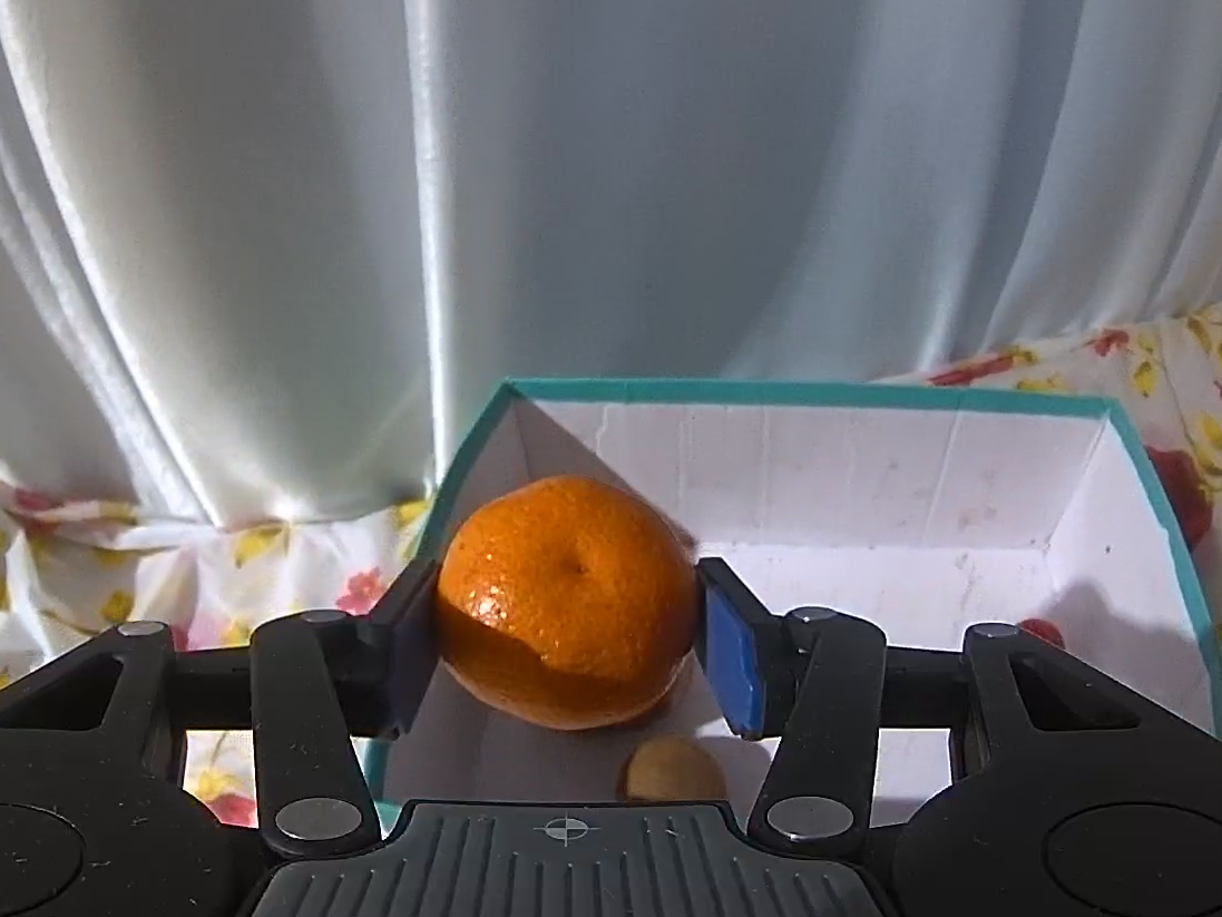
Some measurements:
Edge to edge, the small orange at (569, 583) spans 42 millimetres.
